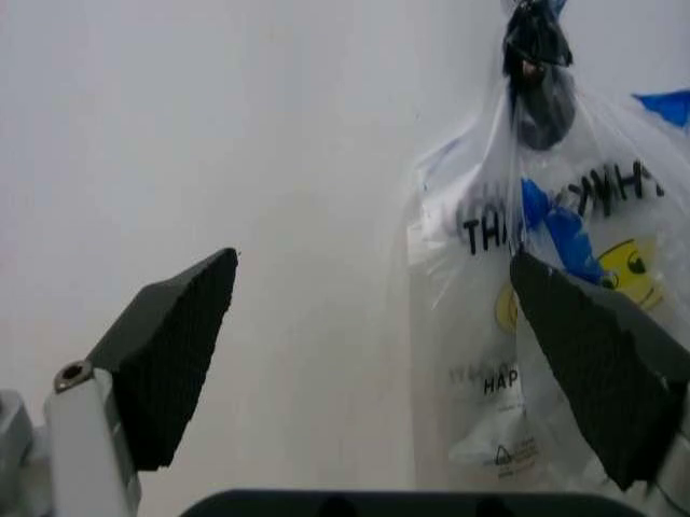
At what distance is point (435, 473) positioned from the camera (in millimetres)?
416

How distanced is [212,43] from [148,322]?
0.359 metres

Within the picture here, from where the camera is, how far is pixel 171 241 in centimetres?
39.9

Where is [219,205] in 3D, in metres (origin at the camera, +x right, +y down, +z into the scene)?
(-0.140, -0.048, 0.399)

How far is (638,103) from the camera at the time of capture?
437 millimetres

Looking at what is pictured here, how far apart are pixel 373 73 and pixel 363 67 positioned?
1.2 centimetres

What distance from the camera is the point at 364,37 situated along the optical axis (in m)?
0.393

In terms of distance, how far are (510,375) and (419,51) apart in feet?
1.002

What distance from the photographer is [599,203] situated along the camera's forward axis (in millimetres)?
383

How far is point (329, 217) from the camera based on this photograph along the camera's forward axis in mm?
414

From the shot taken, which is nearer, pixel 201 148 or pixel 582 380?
pixel 582 380

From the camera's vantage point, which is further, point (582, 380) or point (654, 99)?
point (654, 99)

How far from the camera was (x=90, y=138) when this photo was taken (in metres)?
0.376

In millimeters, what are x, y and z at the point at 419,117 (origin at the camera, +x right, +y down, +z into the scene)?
(92, -126, 410)

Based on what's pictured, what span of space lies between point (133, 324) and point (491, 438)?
1.400ft

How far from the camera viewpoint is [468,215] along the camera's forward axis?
388 mm

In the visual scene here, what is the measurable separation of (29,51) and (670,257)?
2.312ft

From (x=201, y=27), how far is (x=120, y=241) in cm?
20.0

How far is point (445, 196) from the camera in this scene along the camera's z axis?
38.8 cm

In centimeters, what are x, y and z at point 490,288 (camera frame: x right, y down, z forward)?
(17.2, 2.3, 40.4)
